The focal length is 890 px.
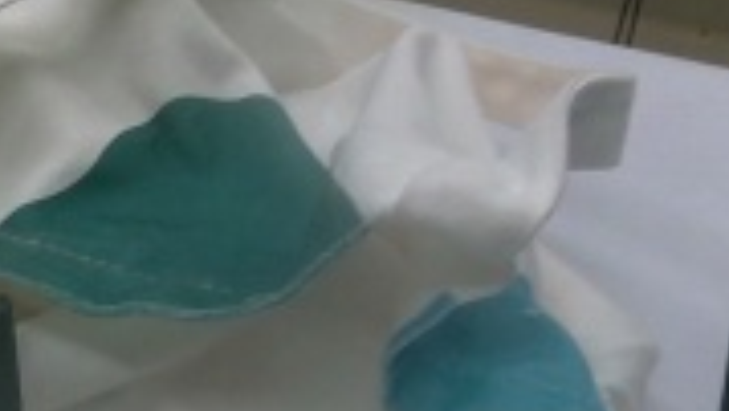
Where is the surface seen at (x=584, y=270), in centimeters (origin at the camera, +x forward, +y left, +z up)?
(30.9, -7.4, -2.3)

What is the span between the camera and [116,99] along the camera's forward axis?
258 millimetres

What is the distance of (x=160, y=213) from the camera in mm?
229

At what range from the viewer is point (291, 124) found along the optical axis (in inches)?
10.29

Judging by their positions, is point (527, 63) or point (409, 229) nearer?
point (409, 229)

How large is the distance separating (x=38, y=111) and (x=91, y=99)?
1.6cm

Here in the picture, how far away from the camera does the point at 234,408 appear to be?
21.6 centimetres

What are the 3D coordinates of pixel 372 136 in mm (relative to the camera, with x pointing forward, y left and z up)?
(192, -1, 14)

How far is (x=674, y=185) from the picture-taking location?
0.363 m

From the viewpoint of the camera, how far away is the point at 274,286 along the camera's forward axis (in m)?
0.165

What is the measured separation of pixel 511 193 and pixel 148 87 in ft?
0.451

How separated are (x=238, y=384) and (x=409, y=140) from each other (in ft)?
0.249

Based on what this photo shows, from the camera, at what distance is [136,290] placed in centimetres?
17.3

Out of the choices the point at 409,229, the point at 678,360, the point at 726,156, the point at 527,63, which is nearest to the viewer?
the point at 409,229

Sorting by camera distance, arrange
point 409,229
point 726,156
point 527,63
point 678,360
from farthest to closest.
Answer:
point 726,156 > point 527,63 > point 678,360 > point 409,229

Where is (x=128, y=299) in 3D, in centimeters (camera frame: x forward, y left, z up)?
(16.9, 4.6, -1.8)

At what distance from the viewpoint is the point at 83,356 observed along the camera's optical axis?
0.196 meters

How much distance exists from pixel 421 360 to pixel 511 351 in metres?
0.021

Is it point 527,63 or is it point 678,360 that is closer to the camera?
point 678,360

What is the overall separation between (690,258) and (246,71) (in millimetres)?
167

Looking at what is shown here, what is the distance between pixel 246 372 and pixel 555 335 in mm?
76

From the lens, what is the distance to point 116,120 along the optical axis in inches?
9.99
